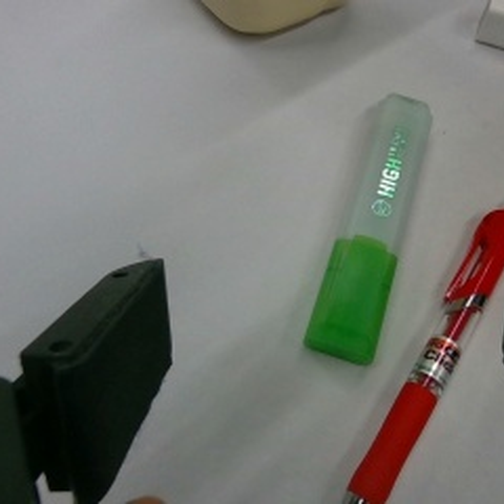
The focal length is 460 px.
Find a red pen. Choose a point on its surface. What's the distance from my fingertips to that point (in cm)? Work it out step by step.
Where the fingertips would meet: at (341, 282), depth ≈ 11.4 cm
Red pen: at (500, 225), depth ≈ 18.0 cm
Ahead = object depth - fingertip depth = 18.0 - 11.4 = 6.6 cm
Right of the fingertips ≈ 6.9 cm
Down from the fingertips ≈ -1.8 cm
Straight-line distance = √(ahead² + right² + down²) = √(6.6² + 6.9² + (-1.8)²) = 9.7 cm
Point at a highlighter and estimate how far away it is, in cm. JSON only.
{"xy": [355, 284], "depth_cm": 15.7}
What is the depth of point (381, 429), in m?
0.142
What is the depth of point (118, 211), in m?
0.174
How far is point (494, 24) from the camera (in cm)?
23.7
